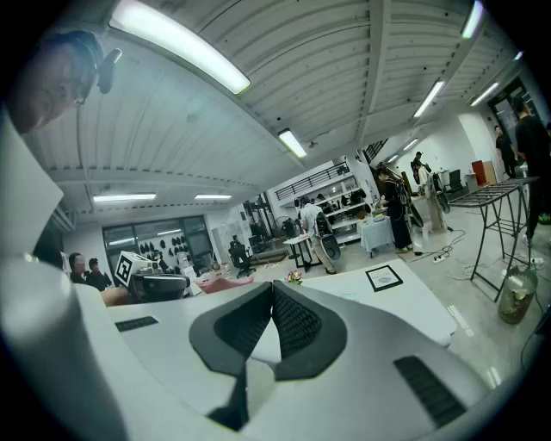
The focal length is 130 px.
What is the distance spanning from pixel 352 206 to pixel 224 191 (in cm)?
407.1

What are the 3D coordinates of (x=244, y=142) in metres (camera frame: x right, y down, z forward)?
(-0.614, -1.493, 2.301)

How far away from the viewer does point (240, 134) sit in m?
2.03

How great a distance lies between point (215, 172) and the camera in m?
2.99

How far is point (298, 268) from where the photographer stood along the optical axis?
10.514ft

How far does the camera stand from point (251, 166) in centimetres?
340.8

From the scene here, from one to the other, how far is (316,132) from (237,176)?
2422mm

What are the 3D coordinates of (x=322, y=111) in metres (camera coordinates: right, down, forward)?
(0.865, -2.016, 1.965)

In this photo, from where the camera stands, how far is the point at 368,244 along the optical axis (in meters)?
2.20

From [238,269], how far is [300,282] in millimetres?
4204

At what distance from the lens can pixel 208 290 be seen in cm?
140.7

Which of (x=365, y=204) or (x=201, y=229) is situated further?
(x=201, y=229)

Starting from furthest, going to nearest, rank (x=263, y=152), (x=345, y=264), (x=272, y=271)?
(x=272, y=271), (x=263, y=152), (x=345, y=264)

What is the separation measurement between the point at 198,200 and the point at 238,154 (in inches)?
105.41

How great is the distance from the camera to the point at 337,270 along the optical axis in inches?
92.99

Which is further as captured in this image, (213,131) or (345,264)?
(345,264)

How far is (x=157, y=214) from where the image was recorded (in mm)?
3321
